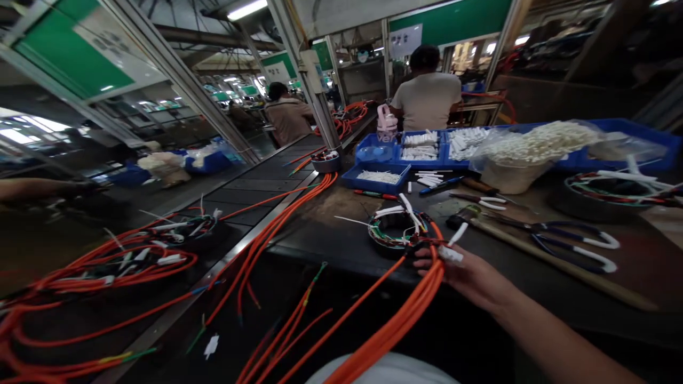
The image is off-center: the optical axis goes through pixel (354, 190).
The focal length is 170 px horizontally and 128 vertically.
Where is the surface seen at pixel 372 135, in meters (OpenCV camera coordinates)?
(0.083, -0.337, 0.774)

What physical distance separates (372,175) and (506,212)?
39.1 centimetres

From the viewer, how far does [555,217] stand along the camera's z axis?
1.194ft

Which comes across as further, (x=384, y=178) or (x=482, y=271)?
(x=384, y=178)

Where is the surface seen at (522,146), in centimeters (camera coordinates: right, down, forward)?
(35.3, -12.3, 35.1)

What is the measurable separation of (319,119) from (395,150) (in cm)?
33.0

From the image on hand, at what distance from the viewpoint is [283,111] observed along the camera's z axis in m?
1.475

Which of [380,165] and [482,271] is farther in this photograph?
[380,165]

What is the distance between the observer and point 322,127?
0.668 metres

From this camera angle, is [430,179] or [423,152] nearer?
[430,179]

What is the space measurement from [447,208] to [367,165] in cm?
33.3

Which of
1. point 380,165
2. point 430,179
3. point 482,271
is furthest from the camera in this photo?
point 380,165

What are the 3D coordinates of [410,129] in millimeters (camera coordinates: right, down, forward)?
(461, -677, 1380)

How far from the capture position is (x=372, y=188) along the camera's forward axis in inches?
20.38

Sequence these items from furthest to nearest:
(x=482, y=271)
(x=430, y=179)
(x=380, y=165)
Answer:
1. (x=380, y=165)
2. (x=430, y=179)
3. (x=482, y=271)

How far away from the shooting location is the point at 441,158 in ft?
1.833

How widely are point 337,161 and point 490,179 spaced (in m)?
0.513

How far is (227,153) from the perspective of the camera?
38.17 inches

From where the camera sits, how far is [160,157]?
33.95 inches

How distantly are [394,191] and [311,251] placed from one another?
320 mm

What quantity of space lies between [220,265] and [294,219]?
0.220m

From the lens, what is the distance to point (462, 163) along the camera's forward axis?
53.0 cm

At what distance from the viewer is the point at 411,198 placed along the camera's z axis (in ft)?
1.640
